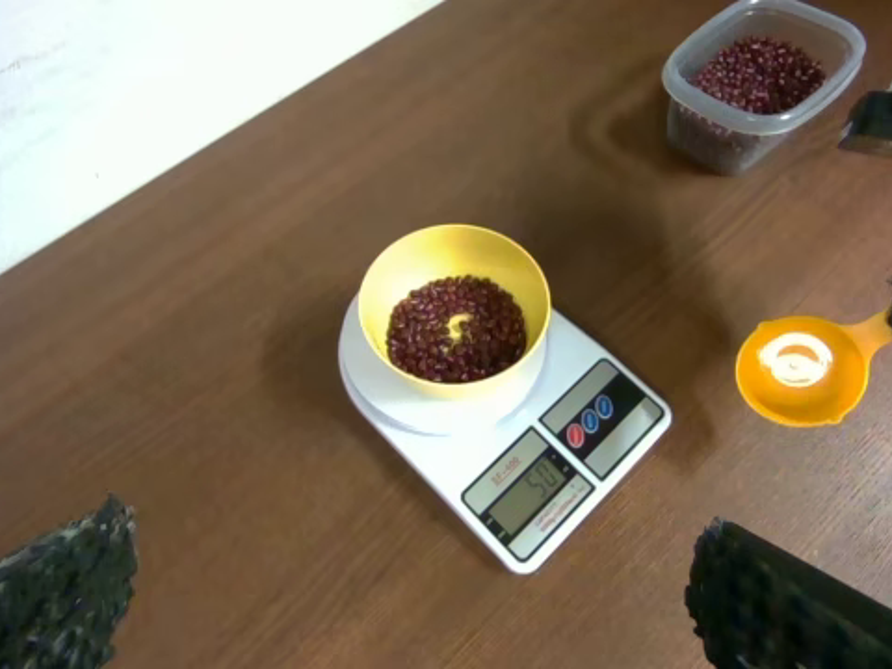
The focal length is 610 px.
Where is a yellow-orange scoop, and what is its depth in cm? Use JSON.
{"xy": [803, 363], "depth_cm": 34.8}
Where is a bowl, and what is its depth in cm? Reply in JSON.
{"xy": [452, 249], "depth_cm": 41.7}
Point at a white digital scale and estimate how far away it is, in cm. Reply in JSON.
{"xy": [523, 454], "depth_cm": 39.0}
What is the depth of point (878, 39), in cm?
59.9
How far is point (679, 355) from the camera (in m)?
0.441
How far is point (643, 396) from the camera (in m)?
0.408
